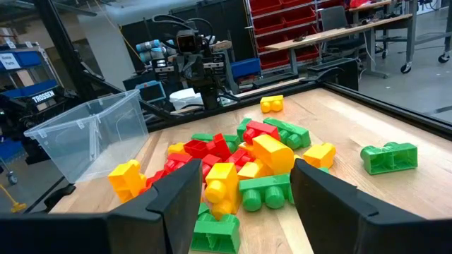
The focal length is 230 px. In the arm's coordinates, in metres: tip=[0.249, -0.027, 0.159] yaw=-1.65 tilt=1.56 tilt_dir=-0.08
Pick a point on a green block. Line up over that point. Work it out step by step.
Green block: pixel (393, 158)
Where the gripper would land: below the image
Error right in the image ≈ 0.193 m
Error up in the image ≈ 0.189 m
Image right, in the arm's axes = (cos(yaw), sin(yaw)) = (cos(-1.65), sin(-1.65)) = (-0.079, -0.997)
Image up, in the arm's axes = (-sin(yaw), cos(yaw)) = (0.997, -0.079)
Move = error right × image right + error up × image up = 0.193 × (-0.079, -0.997) + 0.189 × (0.997, -0.079) = (0.173, -0.207) m
New position = tip + move = (0.249, -0.027) + (0.173, -0.207) = (0.422, -0.234) m
Length of the move = √(0.173² + (-0.207)²) = 0.270 m
Already lined up (within 0.02 m)? 0.270 ≥ 0.02, so no
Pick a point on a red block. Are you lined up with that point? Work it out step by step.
Red block: pixel (258, 129)
Where the gripper would land: below the image
Error right in the image ≈ 0.021 m
Error up in the image ≈ 0.308 m
Image right, in the arm's axes = (cos(yaw), sin(yaw)) = (cos(-1.65), sin(-1.65)) = (-0.079, -0.997)
Image up, in the arm's axes = (-sin(yaw), cos(yaw)) = (0.997, -0.079)
Move = error right × image right + error up × image up = 0.021 × (-0.079, -0.997) + 0.308 × (0.997, -0.079) = (0.305, -0.045) m
New position = tip + move = (0.249, -0.027) + (0.305, -0.045) = (0.554, -0.072) m
Length of the move = √(0.305² + (-0.045)²) = 0.308 m
Lined up (within 0.02 m)? 0.308 ≥ 0.02, so no
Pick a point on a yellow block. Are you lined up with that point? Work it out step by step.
Yellow block: pixel (272, 151)
Where the gripper would land: below the image
Error right in the image ≈ 0.030 m
Error up in the image ≈ 0.207 m
Image right, in the arm's axes = (cos(yaw), sin(yaw)) = (cos(-1.65), sin(-1.65)) = (-0.079, -0.997)
Image up, in the arm's axes = (-sin(yaw), cos(yaw)) = (0.997, -0.079)
Move = error right × image right + error up × image up = 0.030 × (-0.079, -0.997) + 0.207 × (0.997, -0.079) = (0.204, -0.046) m
New position = tip + move = (0.249, -0.027) + (0.204, -0.046) = (0.453, -0.073) m
Length of the move = √(0.204² + (-0.046)²) = 0.209 m
Lined up (within 0.02 m)? 0.209 ≥ 0.02, so no
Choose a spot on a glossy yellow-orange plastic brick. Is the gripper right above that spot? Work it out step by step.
Glossy yellow-orange plastic brick: pixel (319, 155)
Where the gripper would land: below the image
Error right in the image ≈ 0.102 m
Error up in the image ≈ 0.225 m
Image right, in the arm's axes = (cos(yaw), sin(yaw)) = (cos(-1.65), sin(-1.65)) = (-0.079, -0.997)
Image up, in the arm's axes = (-sin(yaw), cos(yaw)) = (0.997, -0.079)
Move = error right × image right + error up × image up = 0.102 × (-0.079, -0.997) + 0.225 × (0.997, -0.079) = (0.216, -0.119) m
New position = tip + move = (0.249, -0.027) + (0.216, -0.119) = (0.465, -0.146) m
Length of the move = √(0.216² + (-0.119)²) = 0.247 m
Lined up (within 0.02 m)? 0.247 ≥ 0.02, so no
